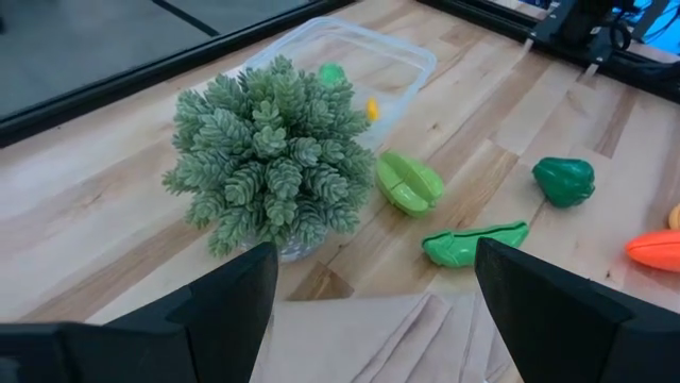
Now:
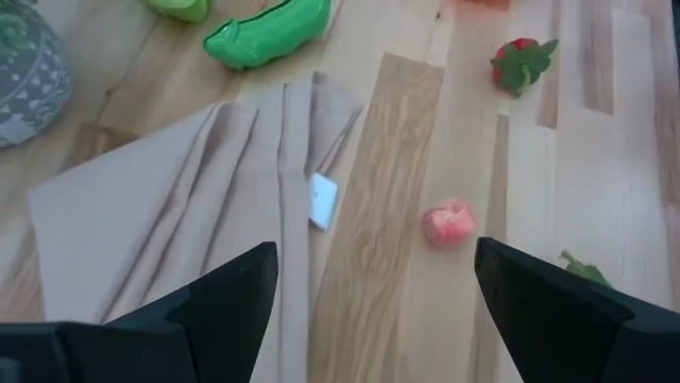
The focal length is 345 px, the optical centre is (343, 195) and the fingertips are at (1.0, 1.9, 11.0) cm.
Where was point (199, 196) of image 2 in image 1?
[393, 363]
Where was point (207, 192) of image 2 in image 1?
[400, 362]
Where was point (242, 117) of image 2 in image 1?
[440, 309]
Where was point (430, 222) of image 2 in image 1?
out of view
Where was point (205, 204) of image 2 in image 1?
[399, 371]
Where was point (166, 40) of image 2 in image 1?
[387, 222]
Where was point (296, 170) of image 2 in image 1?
[477, 373]
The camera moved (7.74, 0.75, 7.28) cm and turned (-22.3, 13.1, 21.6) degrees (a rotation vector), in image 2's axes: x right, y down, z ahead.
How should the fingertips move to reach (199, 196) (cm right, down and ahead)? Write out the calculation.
Same point in image 1: (393, 363)
Lens distortion: small
With the camera's turn undone = (393, 363) rotated by (22.3, -13.1, -21.6) degrees = (342, 206)
Disparity in x = 342 - 199 = 143 px
Pixels from centre = 342 - 343 = -1 px
Depth = (focal length × move right - pixels from centre × move ahead) / disparity = (345 × 7.74 - (-1) × 7.28) / 143 = (2670.3 - (-7.28)) / 143 = 2677.58 / 143 = 18.7 cm
Right of the camera = (x - centre x) × depth / focal length = (199 - 343) × 18.7 / 345 = -7.8 cm
Down from the camera = (y - centre y) × depth / focal length = (196 - 195) × 18.7 / 345 = 0.1 cm
From the fingertips = (right, down, depth) - fingertips = (-7.8, 0.1, 18.7) - (1.0, 1.9, 11.0) = (-8.8, -1.8, 7.7) cm
Would closing now pinch that exact spot? no
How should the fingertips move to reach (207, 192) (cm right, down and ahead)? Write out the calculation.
Same point in image 1: (400, 362)
Lens distortion: small
With the camera's turn undone = (400, 362) rotated by (22.3, -13.1, -21.6) degrees = (347, 202)
Disparity in x = 347 - 207 = 140 px
Pixels from centre = 347 - 343 = 4 px
Depth = (focal length × move right - pixels from centre × move ahead) / disparity = (345 × 7.74 - 4 × 7.28) / 140 = (2670.3 - 29.12) / 140 = 2641.18 / 140 = 18.9 cm
Right of the camera = (x - centre x) × depth / focal length = (207 - 343) × 18.9 / 345 = -7.5 cm
Down from the camera = (y - centre y) × depth / focal length = (192 - 195) × 18.9 / 345 = -0.2 cm
From the fingertips = (right, down, depth) - fingertips = (-7.5, -0.2, 18.9) - (1.0, 1.9, 11.0) = (-8.5, -2.1, 7.9) cm
Would closing now pinch that exact spot? no
